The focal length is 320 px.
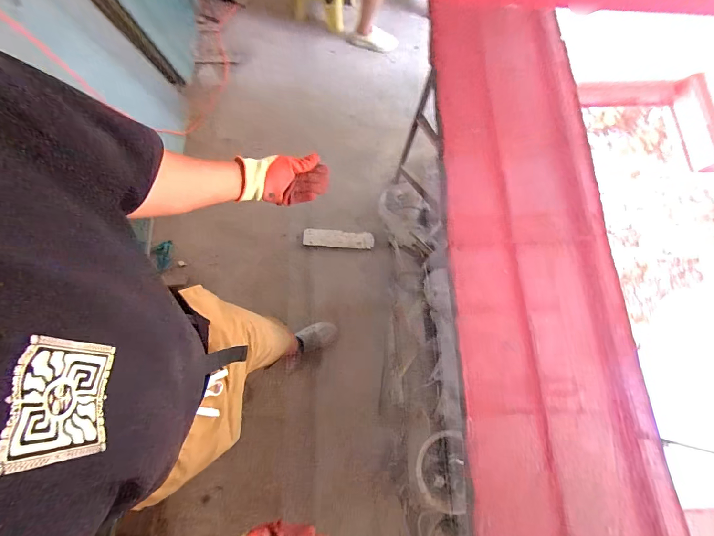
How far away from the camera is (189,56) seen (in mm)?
1731

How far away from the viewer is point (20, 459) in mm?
206

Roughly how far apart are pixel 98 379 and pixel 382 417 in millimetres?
1418

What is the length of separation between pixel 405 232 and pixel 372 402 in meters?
0.839

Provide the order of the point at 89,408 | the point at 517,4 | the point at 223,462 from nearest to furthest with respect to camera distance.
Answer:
the point at 89,408 < the point at 517,4 < the point at 223,462

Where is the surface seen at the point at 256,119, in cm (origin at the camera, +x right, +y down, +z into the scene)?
(-59.1, -86.7, 185.0)

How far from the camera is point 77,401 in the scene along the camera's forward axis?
0.257m

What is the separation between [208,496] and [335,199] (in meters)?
1.498

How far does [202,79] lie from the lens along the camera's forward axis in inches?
69.34

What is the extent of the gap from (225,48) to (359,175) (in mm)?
1174

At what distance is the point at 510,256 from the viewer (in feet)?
8.101

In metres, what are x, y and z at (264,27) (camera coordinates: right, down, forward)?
(-0.571, -1.476, 1.946)

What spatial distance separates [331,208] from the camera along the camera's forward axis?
178.4 centimetres

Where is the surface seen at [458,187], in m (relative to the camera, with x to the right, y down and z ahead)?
(0.767, -0.612, 2.391)

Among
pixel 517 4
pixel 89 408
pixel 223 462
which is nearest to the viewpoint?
pixel 89 408

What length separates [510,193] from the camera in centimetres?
223.6

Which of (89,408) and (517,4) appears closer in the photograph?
(89,408)

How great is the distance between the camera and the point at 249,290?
161.8cm

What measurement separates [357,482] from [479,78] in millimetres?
1857

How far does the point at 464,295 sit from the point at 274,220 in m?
1.794

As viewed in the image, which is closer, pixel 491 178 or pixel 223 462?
pixel 223 462

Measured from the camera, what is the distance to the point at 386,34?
1.859 metres

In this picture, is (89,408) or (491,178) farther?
(491,178)
